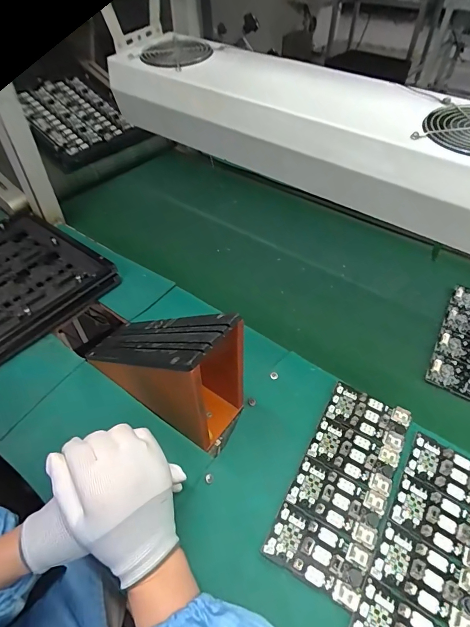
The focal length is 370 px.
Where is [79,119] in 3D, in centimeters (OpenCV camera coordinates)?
(-37.3, -46.6, 88.2)

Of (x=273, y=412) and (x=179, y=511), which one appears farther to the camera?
(x=273, y=412)

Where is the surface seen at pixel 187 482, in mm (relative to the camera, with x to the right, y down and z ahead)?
(-53, 189, 412)

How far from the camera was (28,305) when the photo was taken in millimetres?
573

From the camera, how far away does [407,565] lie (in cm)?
36.0

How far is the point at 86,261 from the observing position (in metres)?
0.629

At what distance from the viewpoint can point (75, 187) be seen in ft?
2.716

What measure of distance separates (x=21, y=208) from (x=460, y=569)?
86.7cm

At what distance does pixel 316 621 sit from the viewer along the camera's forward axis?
1.104 ft

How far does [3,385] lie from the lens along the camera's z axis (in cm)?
51.1

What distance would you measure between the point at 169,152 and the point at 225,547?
904mm

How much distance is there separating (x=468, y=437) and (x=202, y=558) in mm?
339

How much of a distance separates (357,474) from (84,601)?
403mm

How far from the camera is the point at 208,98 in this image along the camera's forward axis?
0.509 metres

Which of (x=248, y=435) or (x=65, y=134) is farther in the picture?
(x=65, y=134)

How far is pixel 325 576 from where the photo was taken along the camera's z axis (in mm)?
357

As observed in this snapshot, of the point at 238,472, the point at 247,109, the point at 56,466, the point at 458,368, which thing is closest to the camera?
the point at 56,466

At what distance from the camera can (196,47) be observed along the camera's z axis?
635 mm

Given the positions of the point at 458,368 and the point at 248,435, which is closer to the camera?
the point at 248,435

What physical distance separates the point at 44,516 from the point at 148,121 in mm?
564

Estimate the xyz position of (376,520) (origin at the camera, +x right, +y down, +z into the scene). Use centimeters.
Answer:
(14.9, 21.8, 38.8)

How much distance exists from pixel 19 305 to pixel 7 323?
0.041 m

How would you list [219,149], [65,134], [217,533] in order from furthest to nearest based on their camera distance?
1. [65,134]
2. [219,149]
3. [217,533]
